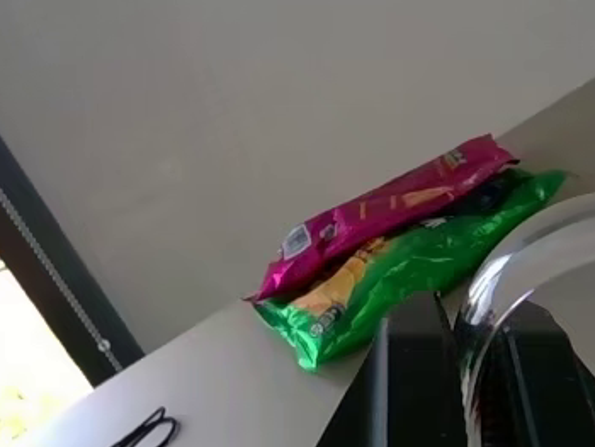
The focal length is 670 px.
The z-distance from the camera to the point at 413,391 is 6.7 cm.
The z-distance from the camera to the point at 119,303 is 66.5 cm.
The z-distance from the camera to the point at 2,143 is 65.3 cm.
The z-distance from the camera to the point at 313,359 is 36.4 cm.
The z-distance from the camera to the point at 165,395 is 42.9 cm.
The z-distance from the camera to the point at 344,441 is 6.7 cm.
